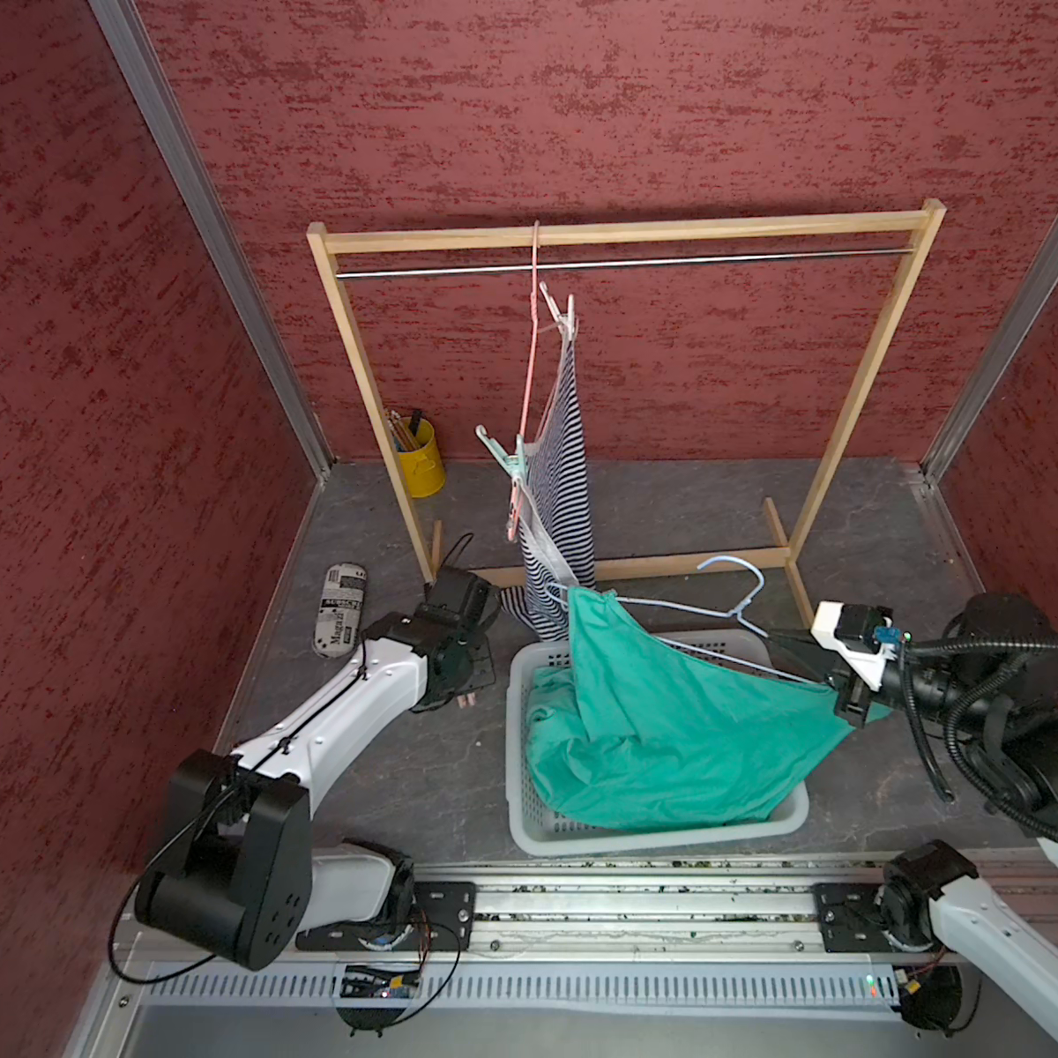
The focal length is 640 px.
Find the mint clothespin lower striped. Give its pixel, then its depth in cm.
(516, 465), 60.7 cm
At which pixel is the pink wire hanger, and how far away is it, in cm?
(512, 515), 59.2 cm
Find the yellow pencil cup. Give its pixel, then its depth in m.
(424, 477), 1.133 m
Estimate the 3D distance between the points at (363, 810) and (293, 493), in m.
0.60
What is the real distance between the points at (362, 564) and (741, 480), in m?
0.70
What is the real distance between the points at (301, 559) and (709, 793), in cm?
80.8
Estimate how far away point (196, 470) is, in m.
0.87
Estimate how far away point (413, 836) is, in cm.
81.7
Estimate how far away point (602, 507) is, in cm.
117.9
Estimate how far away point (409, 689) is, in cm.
58.4
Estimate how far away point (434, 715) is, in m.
0.91
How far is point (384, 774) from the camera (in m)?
0.86
